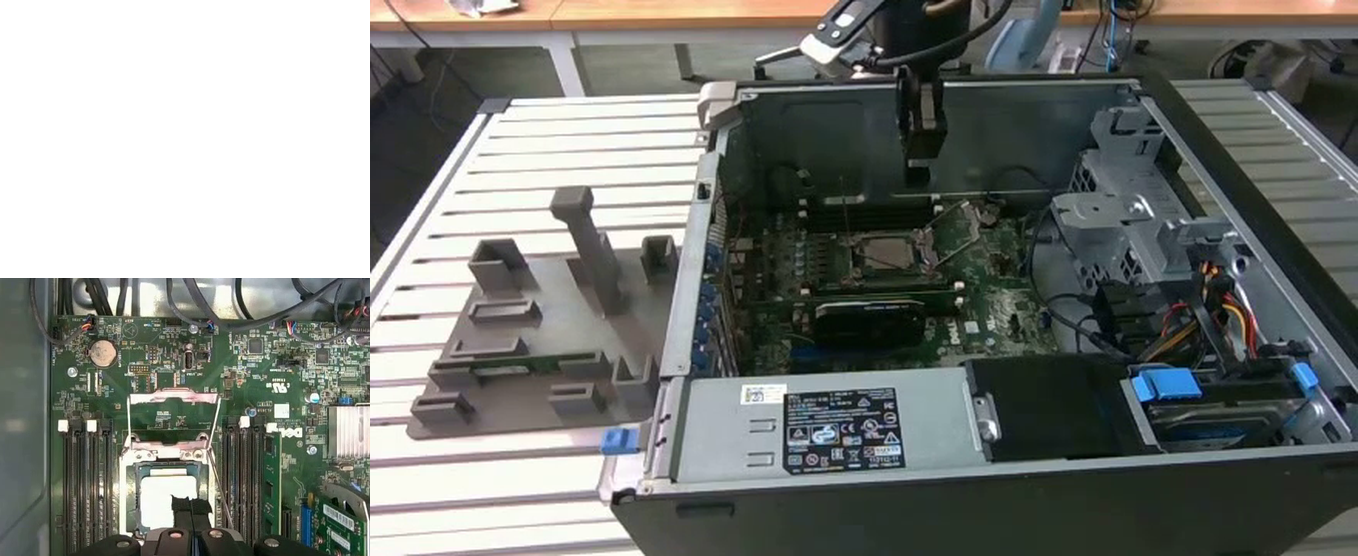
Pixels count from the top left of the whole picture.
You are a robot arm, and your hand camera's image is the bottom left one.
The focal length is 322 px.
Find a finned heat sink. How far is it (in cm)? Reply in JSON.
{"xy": [356, 431], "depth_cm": 26.4}
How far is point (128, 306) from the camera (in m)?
0.272
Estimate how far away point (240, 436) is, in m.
0.260
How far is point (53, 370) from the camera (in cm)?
25.1
